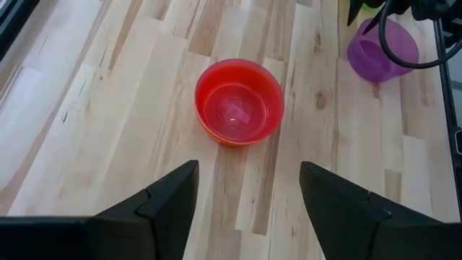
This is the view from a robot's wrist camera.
Prompt: Measured only along the gripper's pointing direction, how far away from the fingertips is the orange-red bowl at <240, 101>? [mm]
Response: 252 mm.

Prompt: Is the gripper lined up with the orange-red bowl at <240, 101> to within 10 mm?
Response: No.

